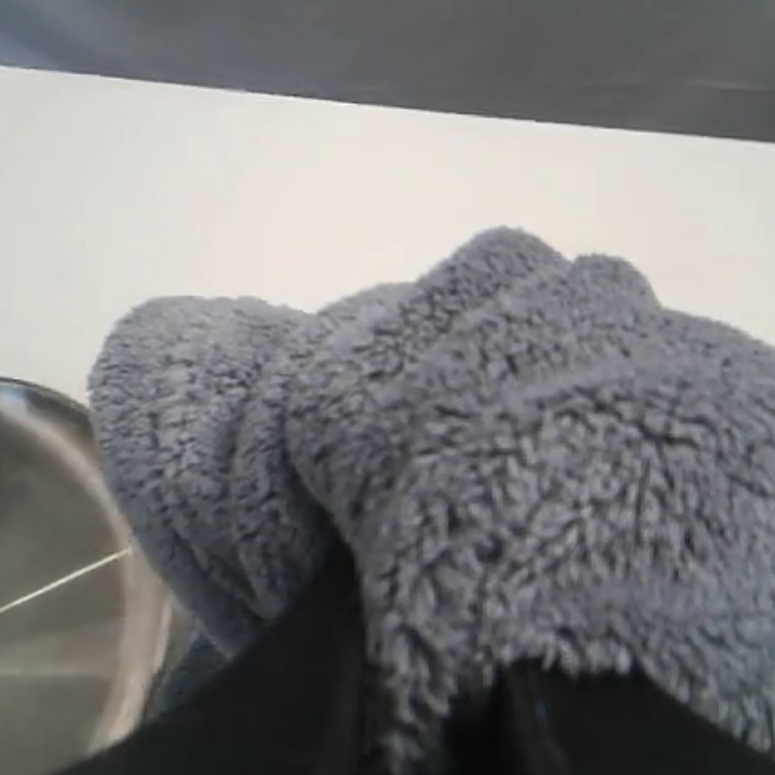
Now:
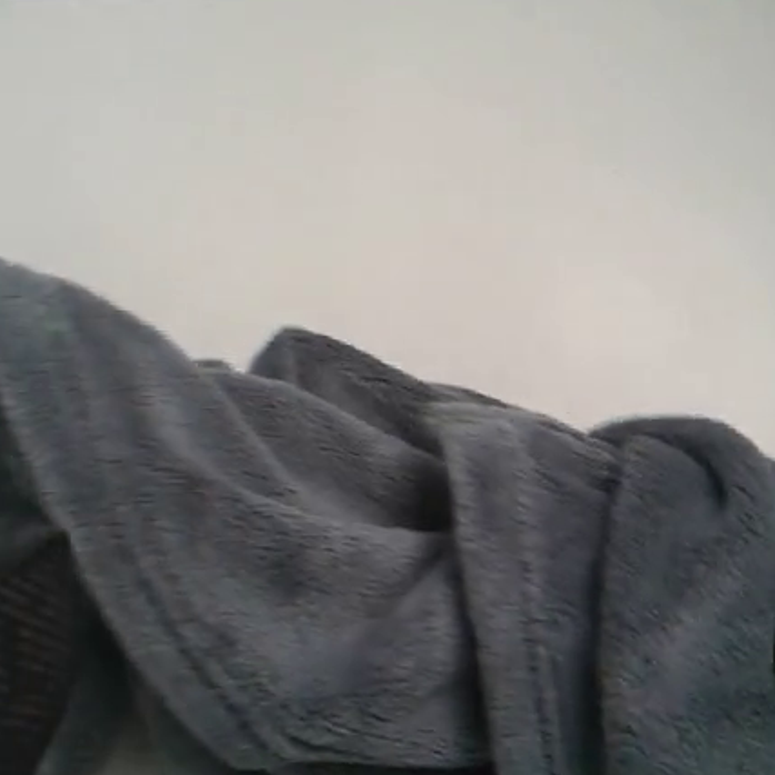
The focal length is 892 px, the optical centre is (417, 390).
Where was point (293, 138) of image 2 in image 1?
[741, 276]
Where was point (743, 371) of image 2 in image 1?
out of view
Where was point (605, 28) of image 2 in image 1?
out of view
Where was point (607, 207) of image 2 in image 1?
out of view
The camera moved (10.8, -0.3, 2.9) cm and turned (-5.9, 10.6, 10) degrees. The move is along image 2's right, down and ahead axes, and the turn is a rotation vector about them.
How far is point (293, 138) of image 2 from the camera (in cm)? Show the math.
Match in image 1: (741, 276)
Lens distortion: small
With the camera's turn undone = (741, 276) rotated by (5.9, -10.6, -10) degrees = (538, 149)
Shift in x = 538 - 293 = 245 px
Pixels from centre = 538 - 417 = 121 px
Depth = (focal length · move right - pixels from centre · move ahead) / shift = (892 · 10.8 - 121 · 2.9) / 245 = (9633.6 - 350.9) / 245 = 9282.7 / 245 = 37.9 cm
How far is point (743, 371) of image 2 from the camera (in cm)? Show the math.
Match in image 1: out of view, so can't triangulate
Estimated depth ≈ 33.5 cm
